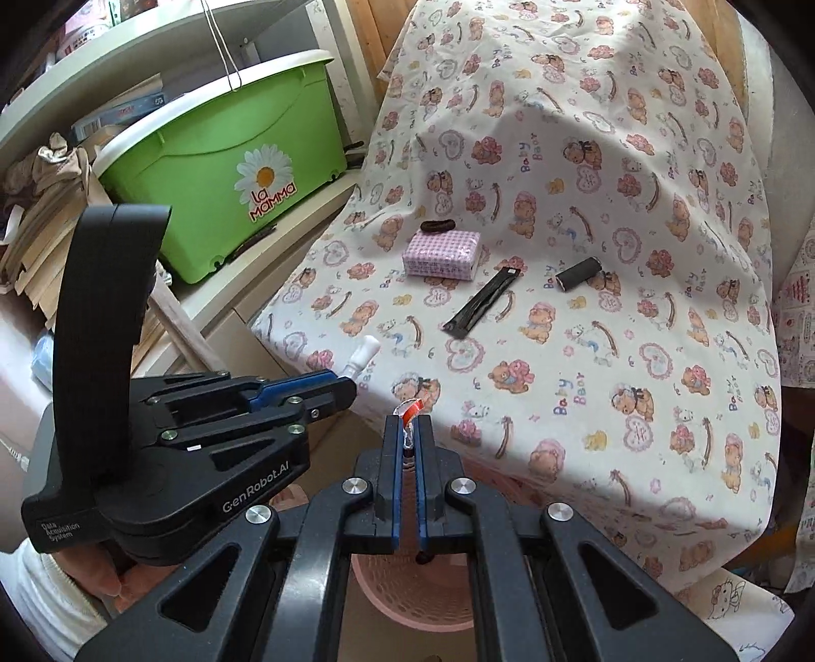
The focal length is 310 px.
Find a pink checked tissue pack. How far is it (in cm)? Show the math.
Position in the image: (431, 253)
Edge pixels: (405, 249), (478, 256)
Apparent size = √((478 - 405)² + (256 - 249)²) = 73 px
Physical size ≈ 7.5 cm
Depth = focal length · physical size / apparent size = 310 · 7.5 / 73 = 31.8 cm
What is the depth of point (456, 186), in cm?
31.4
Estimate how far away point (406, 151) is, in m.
0.37
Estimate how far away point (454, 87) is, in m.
0.28
